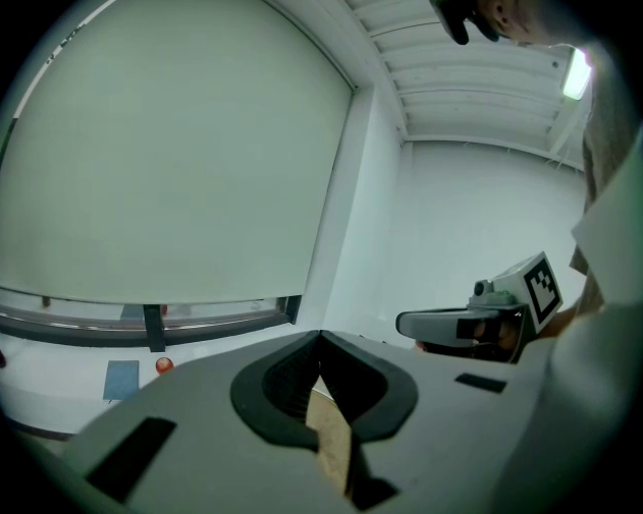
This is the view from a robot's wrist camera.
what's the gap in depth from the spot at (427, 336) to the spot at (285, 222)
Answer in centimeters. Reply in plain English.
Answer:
The spot at (285, 222) sits 70.0 cm further back.
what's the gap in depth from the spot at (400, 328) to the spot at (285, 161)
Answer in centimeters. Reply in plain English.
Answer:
The spot at (285, 161) sits 58.2 cm further back.
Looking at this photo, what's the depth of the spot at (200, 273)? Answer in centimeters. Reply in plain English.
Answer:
Looks like 54.0 cm.
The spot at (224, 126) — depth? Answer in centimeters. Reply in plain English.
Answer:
Close to 46.1 cm.
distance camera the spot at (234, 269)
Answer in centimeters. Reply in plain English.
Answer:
It's 66.0 cm away.
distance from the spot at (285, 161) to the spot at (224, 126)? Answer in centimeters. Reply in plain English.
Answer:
roughly 34.5 cm
